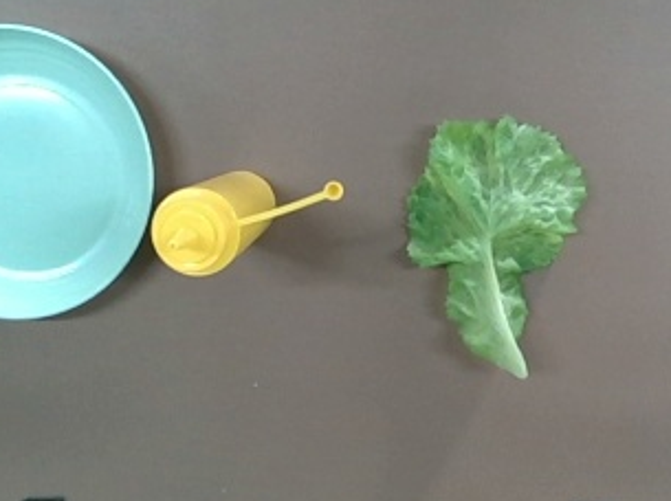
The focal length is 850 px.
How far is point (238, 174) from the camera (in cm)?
57.0
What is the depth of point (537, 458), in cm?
60.8
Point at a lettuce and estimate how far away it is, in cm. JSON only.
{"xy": [496, 198], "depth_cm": 57.0}
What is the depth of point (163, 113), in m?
0.587
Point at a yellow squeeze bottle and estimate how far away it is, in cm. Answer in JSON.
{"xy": [212, 220], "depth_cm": 44.4}
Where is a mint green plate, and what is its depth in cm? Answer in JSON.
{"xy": [7, 150], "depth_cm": 58.7}
